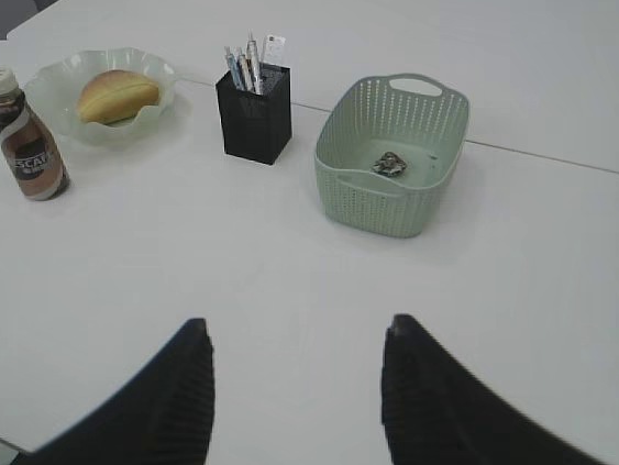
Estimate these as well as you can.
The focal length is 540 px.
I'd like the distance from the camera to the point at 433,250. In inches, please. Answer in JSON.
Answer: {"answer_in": 24.2}
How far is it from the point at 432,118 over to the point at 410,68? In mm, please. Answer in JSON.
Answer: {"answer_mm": 217}
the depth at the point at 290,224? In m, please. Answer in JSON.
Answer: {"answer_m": 0.643}
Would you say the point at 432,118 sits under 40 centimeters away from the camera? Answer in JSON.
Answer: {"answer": false}
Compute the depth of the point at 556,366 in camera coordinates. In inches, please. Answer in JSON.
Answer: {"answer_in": 20.2}
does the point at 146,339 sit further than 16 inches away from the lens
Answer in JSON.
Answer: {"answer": true}
